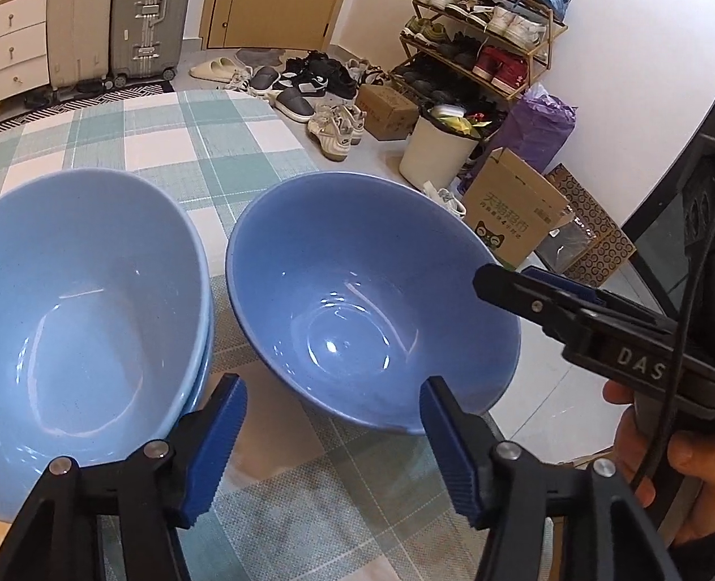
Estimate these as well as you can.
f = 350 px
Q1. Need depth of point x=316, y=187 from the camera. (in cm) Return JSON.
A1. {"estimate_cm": 24.9}

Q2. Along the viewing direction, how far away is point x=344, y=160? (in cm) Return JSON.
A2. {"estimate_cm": 141.1}

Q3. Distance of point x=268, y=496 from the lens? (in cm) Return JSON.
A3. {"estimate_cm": 18.9}

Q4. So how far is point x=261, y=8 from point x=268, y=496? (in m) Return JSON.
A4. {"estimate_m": 2.874}

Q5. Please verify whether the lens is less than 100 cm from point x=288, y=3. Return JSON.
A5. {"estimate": false}

